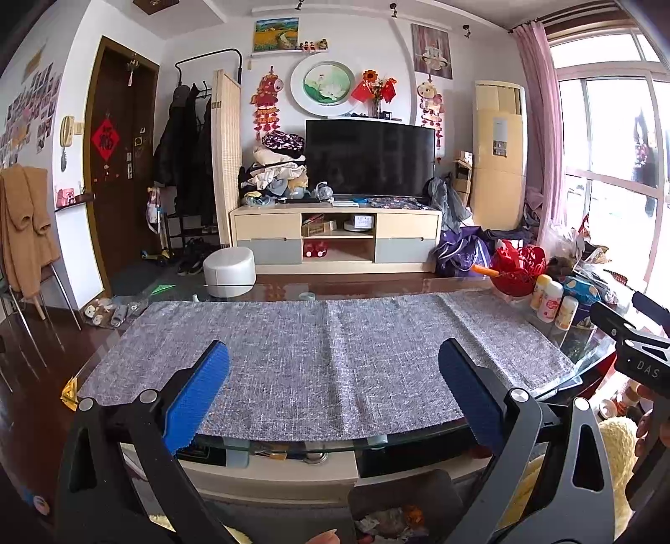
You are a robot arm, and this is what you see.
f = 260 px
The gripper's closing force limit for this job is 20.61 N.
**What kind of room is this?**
It is a home living room.

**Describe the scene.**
A glass table with a grey cloth on it stands in front of the camera, with bottles and a red basket at its right end. Behind it, a television sits on a low cabinet between piled clothes and bags. There is a dark door on the left and a bright window with a pink curtain on the right.

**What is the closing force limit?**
20.61 N

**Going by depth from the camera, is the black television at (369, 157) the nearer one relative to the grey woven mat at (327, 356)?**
No.

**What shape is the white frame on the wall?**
The white frame is round.

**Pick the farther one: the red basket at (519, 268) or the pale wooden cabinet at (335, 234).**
The pale wooden cabinet.

